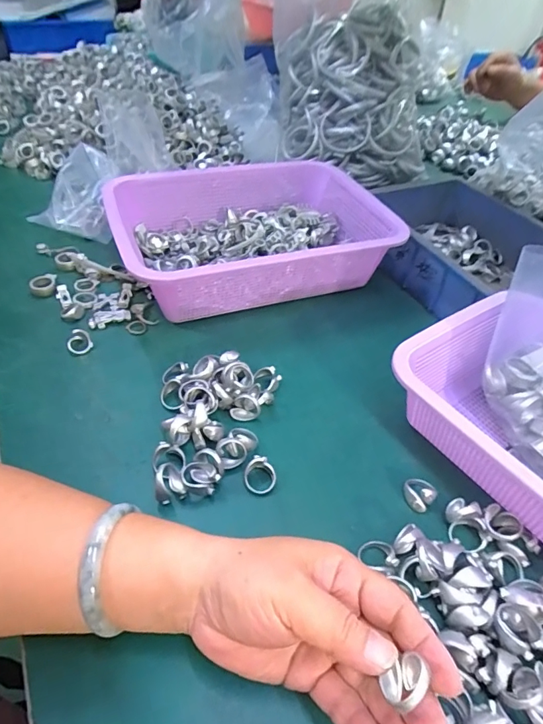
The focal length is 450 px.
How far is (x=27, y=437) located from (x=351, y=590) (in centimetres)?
27.5

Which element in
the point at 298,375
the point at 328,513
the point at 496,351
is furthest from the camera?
the point at 298,375

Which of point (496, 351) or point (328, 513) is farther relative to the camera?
point (496, 351)

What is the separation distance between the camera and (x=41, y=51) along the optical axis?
1.066m

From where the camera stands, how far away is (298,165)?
60.9 cm

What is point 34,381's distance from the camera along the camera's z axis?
0.397 m

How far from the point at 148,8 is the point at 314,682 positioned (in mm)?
1350

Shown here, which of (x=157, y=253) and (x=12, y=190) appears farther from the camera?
(x=12, y=190)

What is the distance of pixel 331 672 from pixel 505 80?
1.082 meters

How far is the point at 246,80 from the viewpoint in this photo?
89.3 cm

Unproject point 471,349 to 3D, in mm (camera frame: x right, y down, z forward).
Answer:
(187, -11, 417)

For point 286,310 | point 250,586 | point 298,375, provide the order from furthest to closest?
point 286,310, point 298,375, point 250,586

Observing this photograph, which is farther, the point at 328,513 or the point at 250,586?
the point at 328,513

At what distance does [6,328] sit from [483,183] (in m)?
0.615

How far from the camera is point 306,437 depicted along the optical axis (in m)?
0.379

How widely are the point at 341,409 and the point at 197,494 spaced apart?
0.151 meters

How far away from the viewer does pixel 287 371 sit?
434 mm

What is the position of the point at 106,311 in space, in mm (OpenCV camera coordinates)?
(-174, -53, 470)

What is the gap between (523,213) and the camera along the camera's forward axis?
0.564 m

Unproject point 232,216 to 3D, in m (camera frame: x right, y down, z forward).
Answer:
(-0.049, -0.186, 0.568)

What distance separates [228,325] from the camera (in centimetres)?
47.3

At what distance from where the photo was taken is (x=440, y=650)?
0.205m
